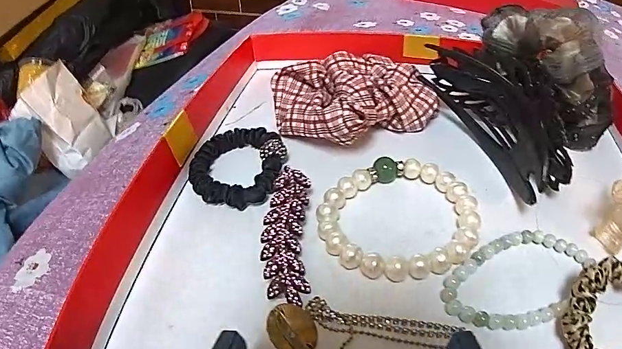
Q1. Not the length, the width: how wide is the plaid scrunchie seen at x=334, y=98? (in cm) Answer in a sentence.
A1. The estimated width of the plaid scrunchie seen at x=334, y=98 is 8.3 centimeters.

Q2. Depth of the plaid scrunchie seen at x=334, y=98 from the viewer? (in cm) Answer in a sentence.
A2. The camera is separated from the plaid scrunchie seen at x=334, y=98 by 20.7 centimeters.

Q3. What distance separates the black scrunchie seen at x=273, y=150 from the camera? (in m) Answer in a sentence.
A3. The distance from the camera to the black scrunchie seen at x=273, y=150 is 0.206 meters.

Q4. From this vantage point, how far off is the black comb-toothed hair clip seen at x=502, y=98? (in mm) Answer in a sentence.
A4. Relative to the camera, the black comb-toothed hair clip seen at x=502, y=98 sits at a depth of 207 millimeters.

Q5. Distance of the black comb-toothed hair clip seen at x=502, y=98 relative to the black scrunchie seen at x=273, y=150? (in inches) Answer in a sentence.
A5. A string stretched from the black scrunchie seen at x=273, y=150 to the black comb-toothed hair clip seen at x=502, y=98 would measure 4.8 inches.

